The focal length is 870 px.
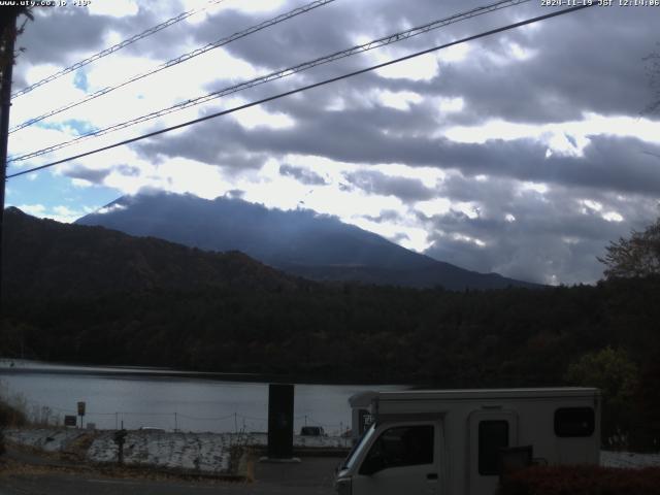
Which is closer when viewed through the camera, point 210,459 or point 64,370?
point 210,459

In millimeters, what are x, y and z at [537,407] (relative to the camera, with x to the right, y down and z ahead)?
(2857, 2205, 12000)

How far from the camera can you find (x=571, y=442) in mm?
12070

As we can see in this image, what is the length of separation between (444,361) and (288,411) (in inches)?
1313

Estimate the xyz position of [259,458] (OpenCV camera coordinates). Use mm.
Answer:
(-2054, 6131, 25375)

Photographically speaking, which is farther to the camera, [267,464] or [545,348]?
[545,348]

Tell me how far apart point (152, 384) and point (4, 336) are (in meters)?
41.6

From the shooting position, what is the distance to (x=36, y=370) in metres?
79.6

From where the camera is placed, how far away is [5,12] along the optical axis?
375 inches

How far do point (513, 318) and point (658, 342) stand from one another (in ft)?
83.3

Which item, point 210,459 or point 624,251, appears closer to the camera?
point 210,459

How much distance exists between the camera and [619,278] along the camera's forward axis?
40.4 meters

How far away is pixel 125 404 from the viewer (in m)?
53.3

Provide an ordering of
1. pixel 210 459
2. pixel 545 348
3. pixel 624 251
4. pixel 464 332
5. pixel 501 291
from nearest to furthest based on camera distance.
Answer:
1. pixel 210 459
2. pixel 624 251
3. pixel 545 348
4. pixel 464 332
5. pixel 501 291

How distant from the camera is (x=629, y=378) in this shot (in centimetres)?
4088

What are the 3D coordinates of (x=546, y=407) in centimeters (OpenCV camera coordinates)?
(298, 221, 1202)

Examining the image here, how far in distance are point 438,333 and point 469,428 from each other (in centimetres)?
5592

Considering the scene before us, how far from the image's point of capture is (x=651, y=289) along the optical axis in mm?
35906

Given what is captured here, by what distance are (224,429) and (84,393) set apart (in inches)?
861

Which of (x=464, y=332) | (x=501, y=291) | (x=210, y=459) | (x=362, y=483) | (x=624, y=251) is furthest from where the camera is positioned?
(x=501, y=291)

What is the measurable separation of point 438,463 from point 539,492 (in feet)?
8.80

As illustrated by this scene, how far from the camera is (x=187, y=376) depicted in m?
75.8

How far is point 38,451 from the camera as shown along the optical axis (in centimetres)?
2441
